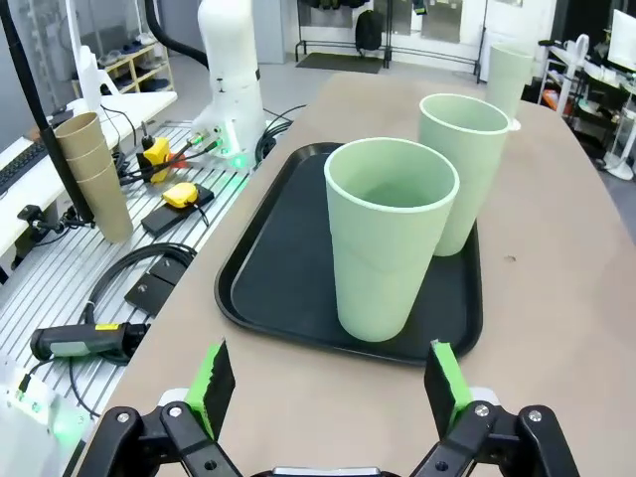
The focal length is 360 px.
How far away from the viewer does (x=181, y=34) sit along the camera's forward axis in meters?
4.14

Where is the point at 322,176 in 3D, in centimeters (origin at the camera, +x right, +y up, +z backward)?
(0.6, 10.2, -50.0)

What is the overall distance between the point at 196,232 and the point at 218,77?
34.2 cm

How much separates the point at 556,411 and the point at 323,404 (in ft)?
0.69

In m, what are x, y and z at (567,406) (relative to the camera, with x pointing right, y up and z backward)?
(0.228, -0.144, -0.250)

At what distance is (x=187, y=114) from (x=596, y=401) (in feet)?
10.81

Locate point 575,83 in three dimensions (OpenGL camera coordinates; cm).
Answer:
(201.5, 129.3, -208.6)

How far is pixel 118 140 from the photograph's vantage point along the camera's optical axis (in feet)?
2.70

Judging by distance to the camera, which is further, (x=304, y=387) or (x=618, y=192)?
(x=618, y=192)

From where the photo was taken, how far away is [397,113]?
65.7 cm

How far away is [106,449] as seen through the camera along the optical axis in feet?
0.24

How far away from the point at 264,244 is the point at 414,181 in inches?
7.95

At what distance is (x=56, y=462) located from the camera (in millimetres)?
323

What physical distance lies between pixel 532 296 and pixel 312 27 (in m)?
4.23

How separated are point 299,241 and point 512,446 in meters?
0.34

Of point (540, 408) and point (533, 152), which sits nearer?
point (540, 408)

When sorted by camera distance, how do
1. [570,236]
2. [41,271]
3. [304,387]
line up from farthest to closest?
[41,271] > [570,236] > [304,387]

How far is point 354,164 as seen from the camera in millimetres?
254

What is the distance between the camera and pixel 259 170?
51.7 cm

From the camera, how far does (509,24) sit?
2.94 meters

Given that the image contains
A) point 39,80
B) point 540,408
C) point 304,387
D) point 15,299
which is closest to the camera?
point 540,408

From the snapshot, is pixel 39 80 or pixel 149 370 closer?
pixel 149 370

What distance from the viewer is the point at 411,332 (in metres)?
0.32
